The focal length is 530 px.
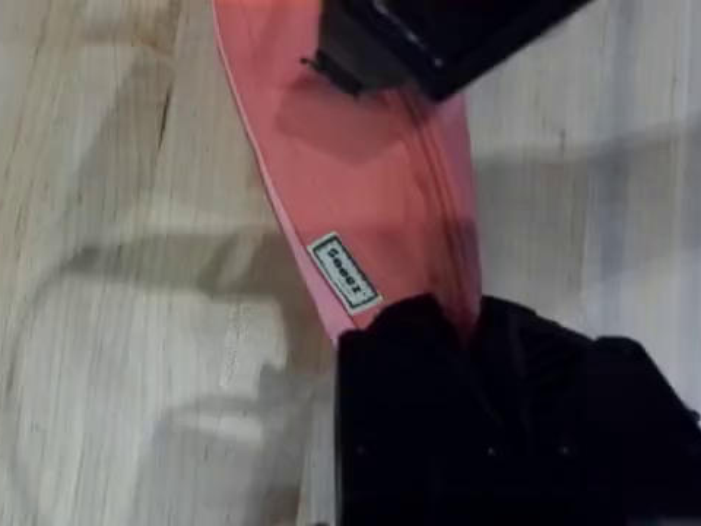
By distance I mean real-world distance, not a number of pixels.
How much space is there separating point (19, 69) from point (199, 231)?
0.120 m

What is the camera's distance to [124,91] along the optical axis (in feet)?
0.866

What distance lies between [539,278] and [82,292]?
23.3 cm

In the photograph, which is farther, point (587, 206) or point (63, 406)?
point (587, 206)

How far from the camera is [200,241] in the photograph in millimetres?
263

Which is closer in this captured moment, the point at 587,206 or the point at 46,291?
the point at 46,291

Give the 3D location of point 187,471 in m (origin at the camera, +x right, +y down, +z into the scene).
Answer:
(-0.079, 0.101, 0.252)

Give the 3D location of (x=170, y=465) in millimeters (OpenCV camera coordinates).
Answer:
(-87, 97, 252)

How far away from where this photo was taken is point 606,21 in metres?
0.308

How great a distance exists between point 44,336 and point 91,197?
71 mm

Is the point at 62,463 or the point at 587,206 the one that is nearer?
the point at 62,463

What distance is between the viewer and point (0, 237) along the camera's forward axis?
249 millimetres

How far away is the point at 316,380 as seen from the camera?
26.6 cm

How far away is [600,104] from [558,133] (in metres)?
0.031

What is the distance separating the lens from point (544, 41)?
301mm

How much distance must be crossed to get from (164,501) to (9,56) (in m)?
0.231

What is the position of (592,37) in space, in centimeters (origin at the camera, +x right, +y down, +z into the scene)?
(13.5, -12.6, 30.5)

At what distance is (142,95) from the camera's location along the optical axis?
0.265 m

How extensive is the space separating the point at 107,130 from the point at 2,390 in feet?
0.442

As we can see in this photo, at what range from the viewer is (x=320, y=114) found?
20.2 centimetres

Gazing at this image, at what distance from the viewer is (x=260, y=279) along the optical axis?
0.266m
